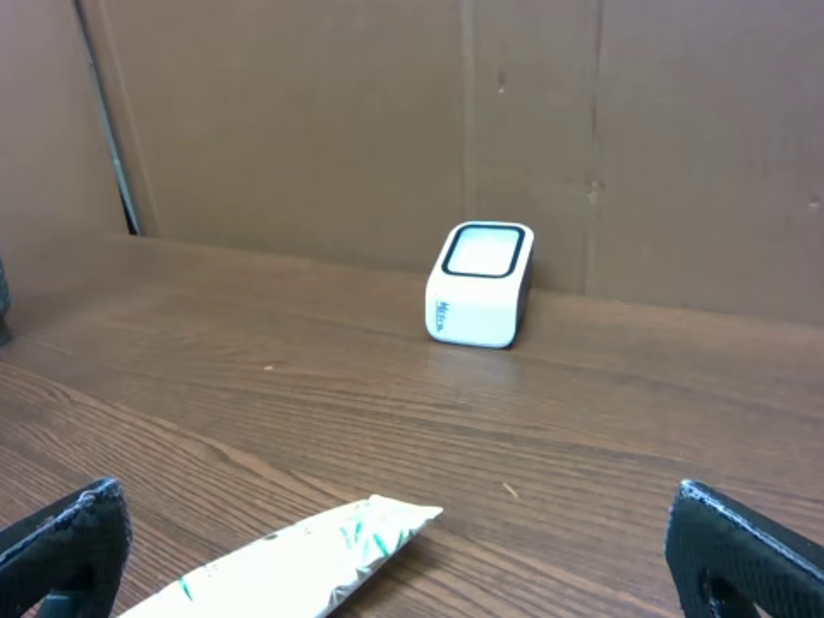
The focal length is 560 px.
**Tool tip moves 22 cm along its heading. Still short of the white barcode scanner afterwards? True or false?**
True

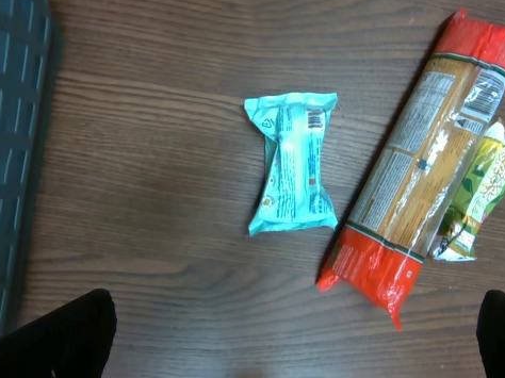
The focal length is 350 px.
**Tool tip moves 7 cm along its heading. Still short of the red-ended packet at pixel (x=376, y=259) afterwards? True or false?**
True

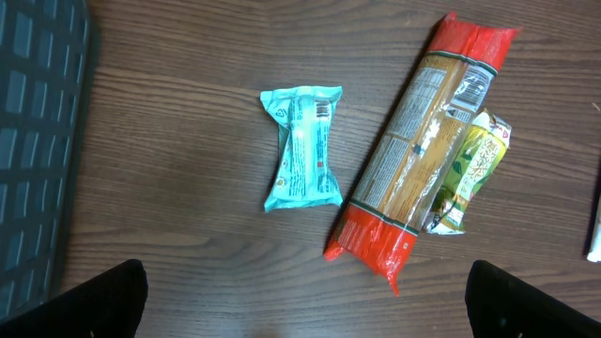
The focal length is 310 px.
**Tool tip moves 31 cm along its heading. Still short of the teal packet at pixel (x=301, y=106) afterwards? True or false?**
False

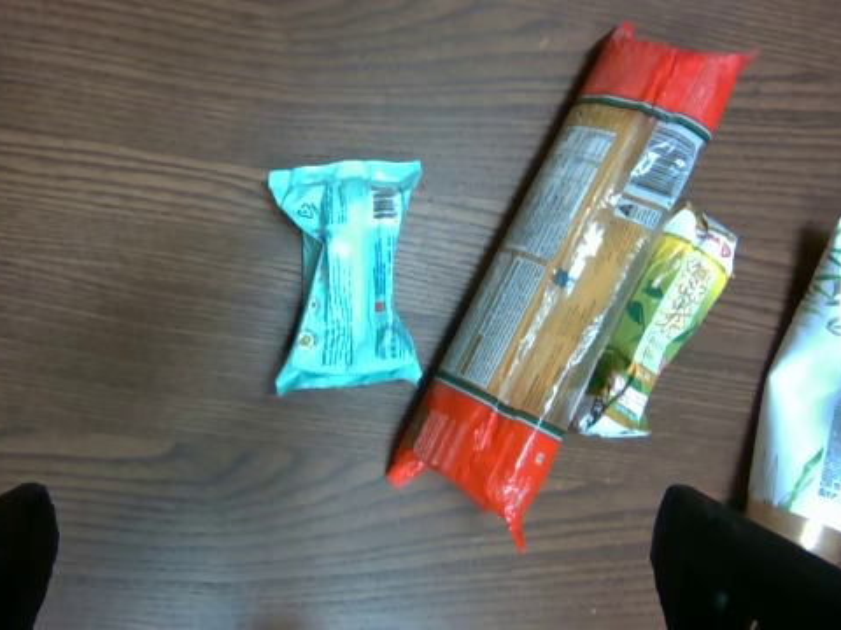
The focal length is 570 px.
**Tool tip moves 9 cm along its heading. Still short of the red-ended packet at pixel (x=505, y=391) afterwards? True or false?**
True

